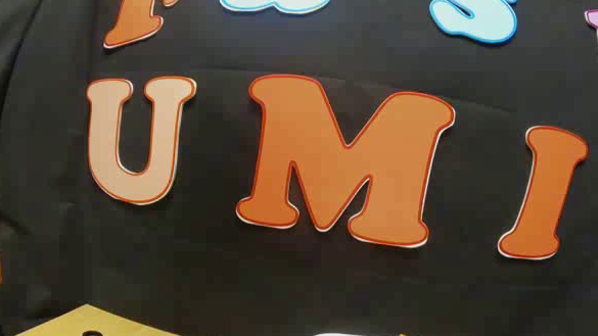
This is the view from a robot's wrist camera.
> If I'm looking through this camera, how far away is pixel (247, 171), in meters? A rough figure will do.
Somewhere near 0.59 meters.
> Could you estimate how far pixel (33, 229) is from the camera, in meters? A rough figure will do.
It's about 0.60 meters away.
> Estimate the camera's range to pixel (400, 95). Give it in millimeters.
About 537 millimeters.
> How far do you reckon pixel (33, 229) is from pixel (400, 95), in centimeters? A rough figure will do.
Somewhere around 89 centimeters.
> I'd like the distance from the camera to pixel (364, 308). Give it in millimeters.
Estimated at 563 millimeters.
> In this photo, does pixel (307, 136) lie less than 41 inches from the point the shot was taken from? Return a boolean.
true
